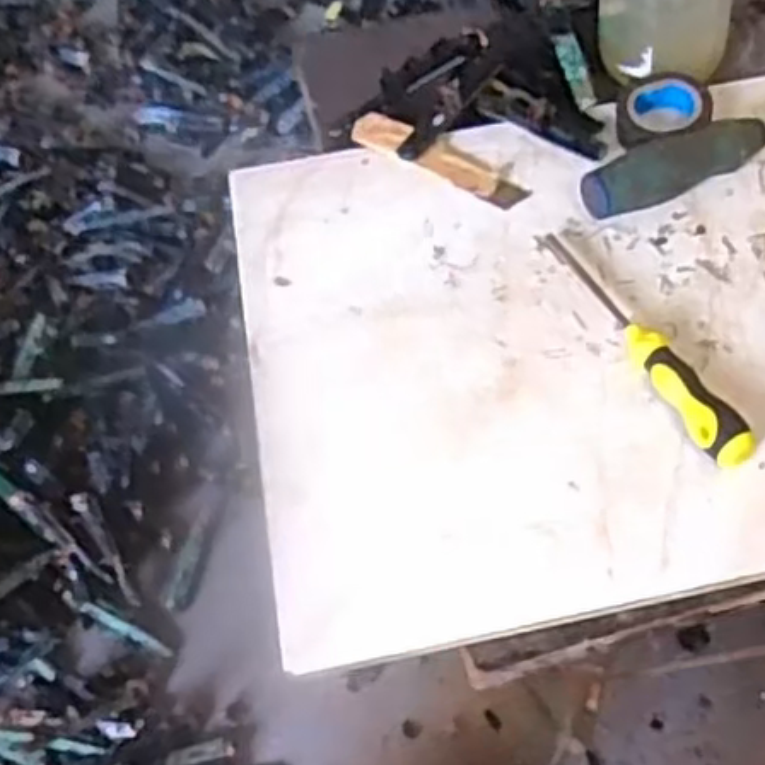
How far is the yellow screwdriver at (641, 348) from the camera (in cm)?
52.1
